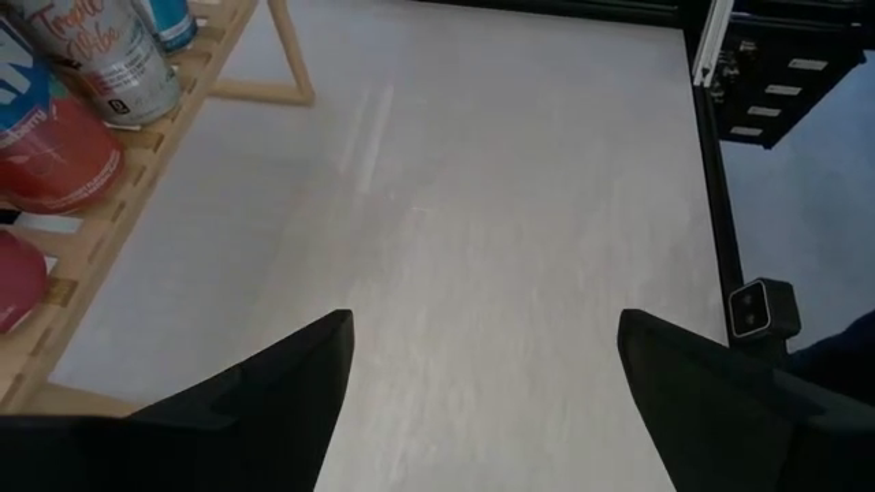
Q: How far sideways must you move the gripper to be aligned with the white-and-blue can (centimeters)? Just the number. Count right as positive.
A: -20.3
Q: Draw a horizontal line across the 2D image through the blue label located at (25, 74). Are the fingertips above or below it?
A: below
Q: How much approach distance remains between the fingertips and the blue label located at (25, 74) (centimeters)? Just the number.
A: 12.4
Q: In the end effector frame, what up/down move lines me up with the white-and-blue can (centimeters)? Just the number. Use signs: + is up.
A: 9.9
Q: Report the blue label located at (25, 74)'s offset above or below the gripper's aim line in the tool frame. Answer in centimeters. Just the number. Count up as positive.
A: 6.3
